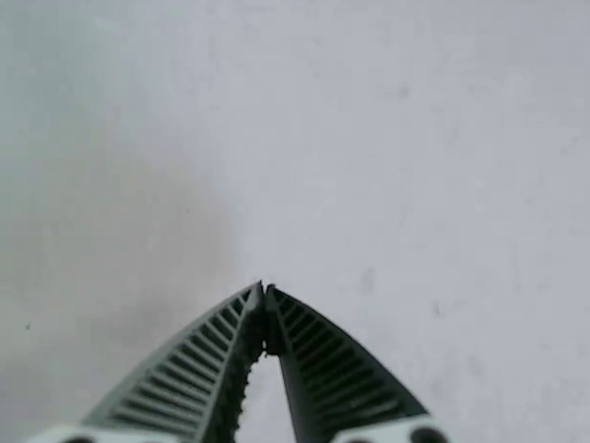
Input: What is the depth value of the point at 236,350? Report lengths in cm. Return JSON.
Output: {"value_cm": 10}
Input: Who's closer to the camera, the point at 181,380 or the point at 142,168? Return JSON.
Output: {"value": "point at 181,380"}
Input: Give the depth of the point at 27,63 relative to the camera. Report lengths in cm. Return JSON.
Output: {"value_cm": 17}
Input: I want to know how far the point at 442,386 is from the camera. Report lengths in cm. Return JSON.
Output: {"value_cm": 16}
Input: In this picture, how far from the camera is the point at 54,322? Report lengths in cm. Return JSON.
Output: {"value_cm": 16}
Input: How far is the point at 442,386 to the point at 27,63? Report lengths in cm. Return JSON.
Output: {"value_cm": 20}
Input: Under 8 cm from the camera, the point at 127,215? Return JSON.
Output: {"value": false}
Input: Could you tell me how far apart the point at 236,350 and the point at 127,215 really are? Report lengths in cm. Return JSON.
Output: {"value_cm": 9}
